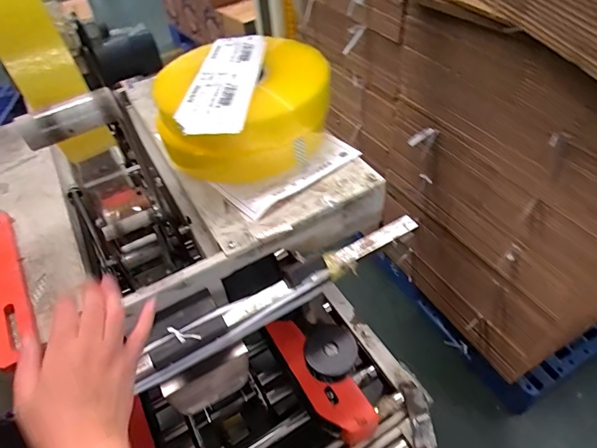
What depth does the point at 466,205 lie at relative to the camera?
1.075m

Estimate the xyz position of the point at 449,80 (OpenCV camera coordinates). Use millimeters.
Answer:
(358, -340, 992)

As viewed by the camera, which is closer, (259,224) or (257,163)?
(259,224)

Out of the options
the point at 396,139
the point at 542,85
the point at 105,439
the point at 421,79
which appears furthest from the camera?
the point at 396,139

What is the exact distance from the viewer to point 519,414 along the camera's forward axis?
1294 millimetres

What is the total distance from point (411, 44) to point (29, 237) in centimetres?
92.8

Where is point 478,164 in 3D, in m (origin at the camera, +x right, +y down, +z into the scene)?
(0.429, -0.140, 0.995)

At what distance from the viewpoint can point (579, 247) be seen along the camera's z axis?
0.858 m

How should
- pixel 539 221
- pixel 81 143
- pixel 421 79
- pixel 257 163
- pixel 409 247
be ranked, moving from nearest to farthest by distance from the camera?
1. pixel 81 143
2. pixel 257 163
3. pixel 539 221
4. pixel 421 79
5. pixel 409 247

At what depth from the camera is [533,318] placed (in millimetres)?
1034

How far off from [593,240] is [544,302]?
0.208 metres

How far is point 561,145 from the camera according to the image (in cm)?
77.6

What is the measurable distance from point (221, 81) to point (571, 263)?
79.9 cm

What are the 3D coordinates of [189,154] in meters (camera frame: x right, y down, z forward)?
(-0.164, -0.105, 0.628)

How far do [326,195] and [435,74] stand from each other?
0.614 m

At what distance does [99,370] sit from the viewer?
0.370 meters

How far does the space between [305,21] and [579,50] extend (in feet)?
3.451

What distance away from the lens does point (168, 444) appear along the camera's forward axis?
835mm

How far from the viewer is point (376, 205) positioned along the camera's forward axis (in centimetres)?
63.8

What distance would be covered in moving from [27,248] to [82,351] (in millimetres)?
289

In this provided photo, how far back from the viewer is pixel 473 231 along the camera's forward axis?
1087 mm

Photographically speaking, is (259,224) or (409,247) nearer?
(259,224)

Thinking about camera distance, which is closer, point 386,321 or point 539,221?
point 539,221
